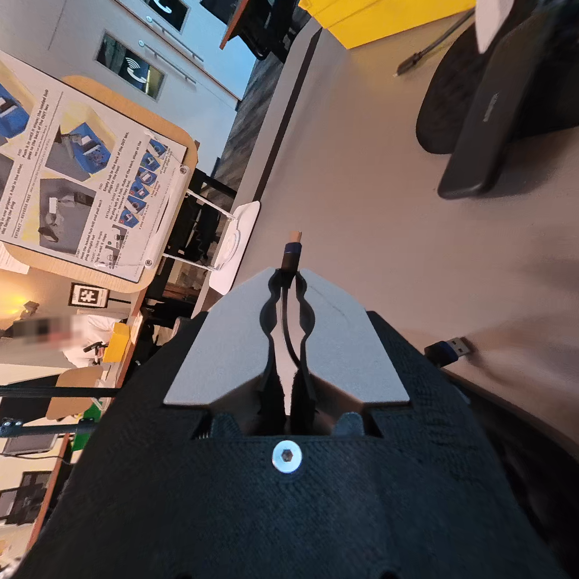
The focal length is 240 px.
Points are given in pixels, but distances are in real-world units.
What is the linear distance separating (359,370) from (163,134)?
0.563 metres

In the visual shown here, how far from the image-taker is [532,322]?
145 millimetres

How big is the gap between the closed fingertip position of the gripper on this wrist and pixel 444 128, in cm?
19.9

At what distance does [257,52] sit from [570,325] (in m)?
3.288

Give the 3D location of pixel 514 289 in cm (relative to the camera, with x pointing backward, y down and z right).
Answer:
(-15.6, 0.0, 14.4)

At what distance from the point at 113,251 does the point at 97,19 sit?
202.03 inches

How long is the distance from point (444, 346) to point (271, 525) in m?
0.155

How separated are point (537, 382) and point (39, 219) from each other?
66.0 centimetres

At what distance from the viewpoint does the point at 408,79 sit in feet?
0.945

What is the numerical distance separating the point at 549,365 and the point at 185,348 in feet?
0.617

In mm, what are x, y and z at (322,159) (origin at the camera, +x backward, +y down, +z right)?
(-390, -208, 53)

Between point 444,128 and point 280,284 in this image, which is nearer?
point 280,284

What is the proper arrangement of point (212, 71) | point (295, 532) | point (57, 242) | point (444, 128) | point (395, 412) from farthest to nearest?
point (212, 71)
point (57, 242)
point (444, 128)
point (395, 412)
point (295, 532)

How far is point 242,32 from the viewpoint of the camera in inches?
87.20

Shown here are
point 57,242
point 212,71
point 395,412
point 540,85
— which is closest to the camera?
point 395,412

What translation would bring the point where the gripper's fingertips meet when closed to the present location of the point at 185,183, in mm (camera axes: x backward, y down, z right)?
(-340, -201, -206)

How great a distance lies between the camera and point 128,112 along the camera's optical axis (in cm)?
43.8

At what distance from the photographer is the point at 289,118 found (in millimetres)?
549

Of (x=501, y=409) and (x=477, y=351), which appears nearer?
(x=501, y=409)

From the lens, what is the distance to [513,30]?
0.168 m

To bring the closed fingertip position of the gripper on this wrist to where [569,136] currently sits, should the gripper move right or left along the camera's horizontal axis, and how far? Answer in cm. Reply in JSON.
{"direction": "right", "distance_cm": 18.2}

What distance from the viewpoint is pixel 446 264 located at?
0.193 metres

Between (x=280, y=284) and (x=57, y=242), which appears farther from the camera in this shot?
(x=57, y=242)

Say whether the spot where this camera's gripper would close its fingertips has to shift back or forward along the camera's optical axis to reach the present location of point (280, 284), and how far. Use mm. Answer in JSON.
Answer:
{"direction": "back", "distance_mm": 18}

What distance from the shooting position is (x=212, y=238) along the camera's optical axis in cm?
219.5

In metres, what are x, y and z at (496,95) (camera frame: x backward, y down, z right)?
(-0.165, -0.132, 0.140)

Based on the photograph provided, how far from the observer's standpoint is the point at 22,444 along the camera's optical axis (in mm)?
2095
